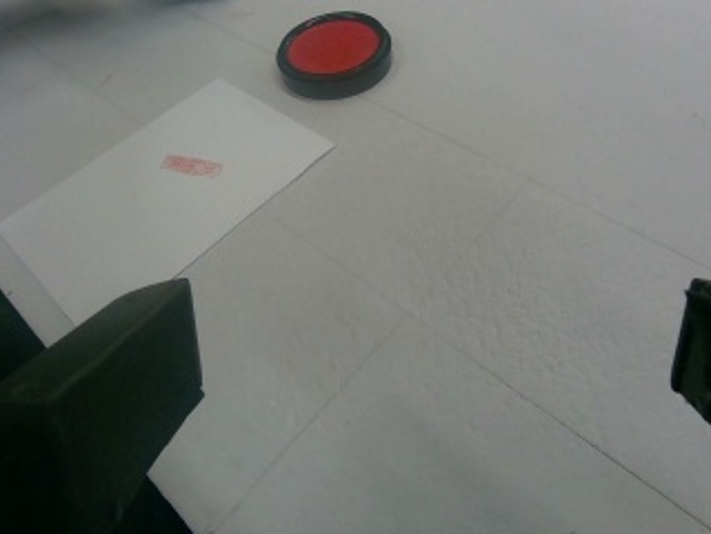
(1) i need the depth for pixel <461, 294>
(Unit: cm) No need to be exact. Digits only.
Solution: 20
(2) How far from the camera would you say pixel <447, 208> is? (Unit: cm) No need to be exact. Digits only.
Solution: 22
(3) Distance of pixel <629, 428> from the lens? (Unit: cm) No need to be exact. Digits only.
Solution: 16
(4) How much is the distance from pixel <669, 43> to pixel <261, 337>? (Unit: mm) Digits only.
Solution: 279
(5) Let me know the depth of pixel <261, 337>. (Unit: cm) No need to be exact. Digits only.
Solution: 20
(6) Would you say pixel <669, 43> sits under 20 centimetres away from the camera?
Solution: No.
